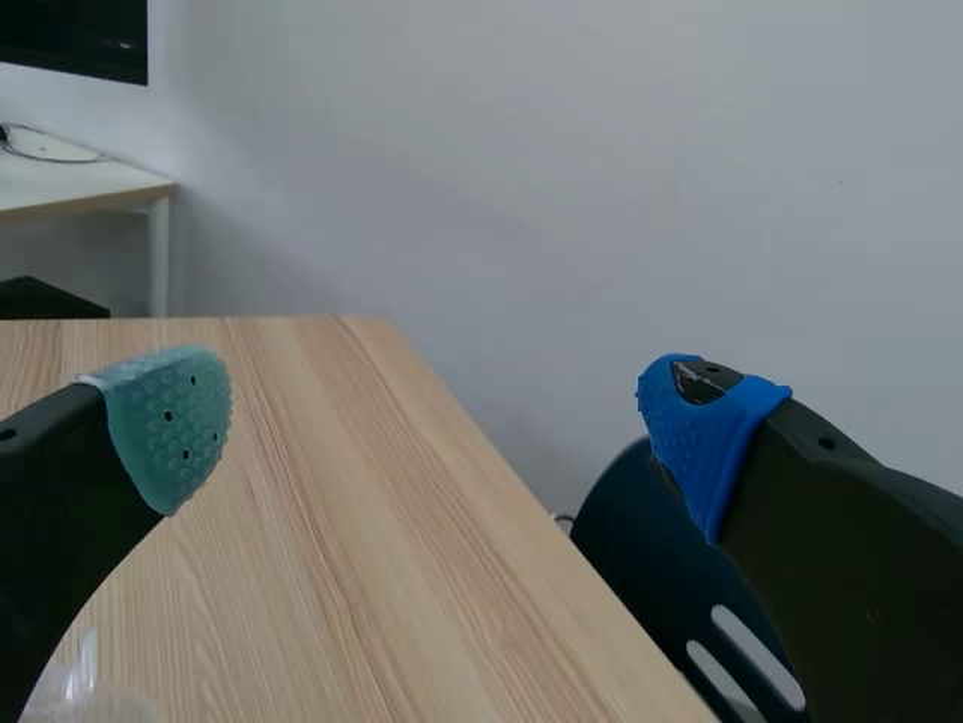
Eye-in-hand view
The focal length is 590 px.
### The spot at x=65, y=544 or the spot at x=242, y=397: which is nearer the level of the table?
spot at x=242, y=397

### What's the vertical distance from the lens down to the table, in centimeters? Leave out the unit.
37.7

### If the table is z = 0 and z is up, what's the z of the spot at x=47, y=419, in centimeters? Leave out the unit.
31.9

